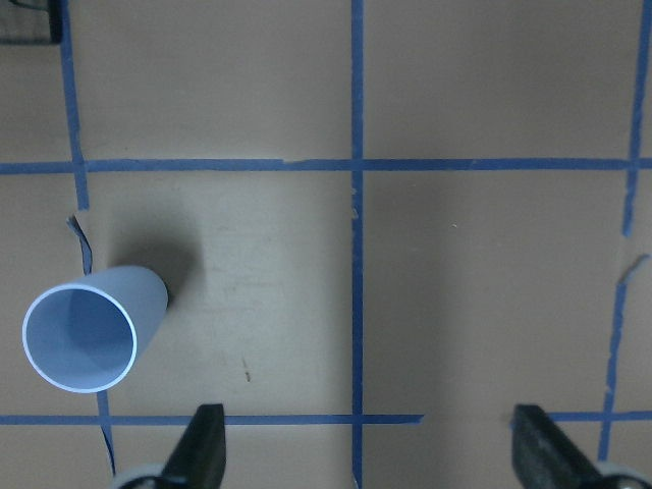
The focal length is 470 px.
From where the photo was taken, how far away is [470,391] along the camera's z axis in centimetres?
44.7

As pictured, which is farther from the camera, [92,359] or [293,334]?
[293,334]

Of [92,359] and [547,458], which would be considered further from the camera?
[92,359]

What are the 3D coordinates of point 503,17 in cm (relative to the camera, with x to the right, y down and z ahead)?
(14.3, -18.7, 38.6)

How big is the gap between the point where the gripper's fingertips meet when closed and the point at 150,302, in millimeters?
260

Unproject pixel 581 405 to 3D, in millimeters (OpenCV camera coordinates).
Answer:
(241, 153, 451)

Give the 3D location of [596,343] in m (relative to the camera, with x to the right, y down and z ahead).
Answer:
(0.249, 0.091, 0.439)

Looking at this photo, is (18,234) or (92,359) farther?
(18,234)

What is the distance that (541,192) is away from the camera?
0.412 metres

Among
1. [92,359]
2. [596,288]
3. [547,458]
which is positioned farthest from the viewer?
[596,288]

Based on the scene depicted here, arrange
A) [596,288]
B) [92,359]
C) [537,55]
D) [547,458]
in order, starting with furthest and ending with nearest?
[596,288] > [537,55] > [92,359] > [547,458]

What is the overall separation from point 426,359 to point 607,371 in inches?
6.79

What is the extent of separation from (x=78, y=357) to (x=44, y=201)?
0.145m

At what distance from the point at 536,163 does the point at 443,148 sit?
0.082m

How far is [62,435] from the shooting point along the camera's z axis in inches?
17.87

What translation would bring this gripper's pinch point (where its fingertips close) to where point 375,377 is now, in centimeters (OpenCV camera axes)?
(3.1, 6.6, 28.4)

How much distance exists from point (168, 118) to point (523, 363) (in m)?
0.387

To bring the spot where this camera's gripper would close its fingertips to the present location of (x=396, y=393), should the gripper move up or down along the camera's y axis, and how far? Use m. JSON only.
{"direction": "down", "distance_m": 0.082}

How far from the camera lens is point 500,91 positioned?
0.396m

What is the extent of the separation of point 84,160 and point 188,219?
101mm

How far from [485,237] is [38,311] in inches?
14.12

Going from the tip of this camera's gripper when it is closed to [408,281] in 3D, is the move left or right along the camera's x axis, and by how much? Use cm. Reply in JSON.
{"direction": "right", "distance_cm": 5.9}

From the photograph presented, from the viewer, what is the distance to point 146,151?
1.323 ft

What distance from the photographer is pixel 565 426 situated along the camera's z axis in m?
0.455

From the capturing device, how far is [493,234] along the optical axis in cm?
41.9

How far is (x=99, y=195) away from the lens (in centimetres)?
41.0

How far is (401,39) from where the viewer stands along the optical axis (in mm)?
388
